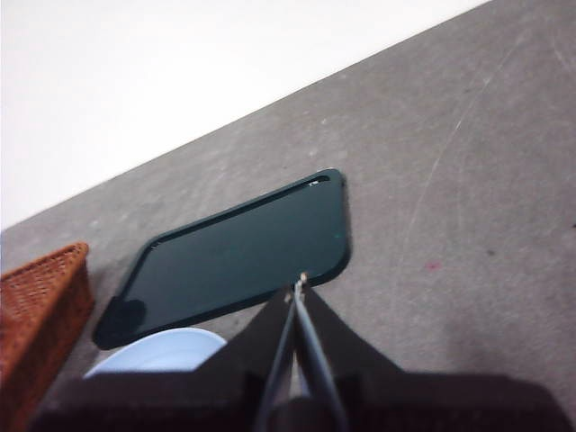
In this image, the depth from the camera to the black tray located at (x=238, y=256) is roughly 15.3 inches.
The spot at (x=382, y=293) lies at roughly 11.1 inches from the camera.
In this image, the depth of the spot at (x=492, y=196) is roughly 12.0 inches.
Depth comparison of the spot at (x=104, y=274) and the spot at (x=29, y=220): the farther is the spot at (x=29, y=220).
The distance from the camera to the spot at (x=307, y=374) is 4.1 inches.
